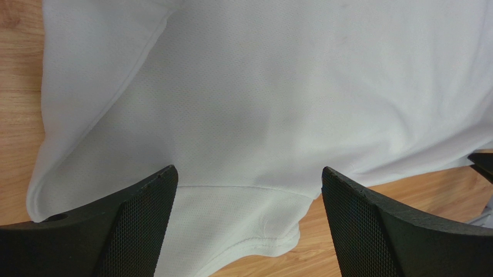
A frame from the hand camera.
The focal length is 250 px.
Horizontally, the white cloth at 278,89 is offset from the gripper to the right.
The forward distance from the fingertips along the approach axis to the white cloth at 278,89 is 6 centimeters.
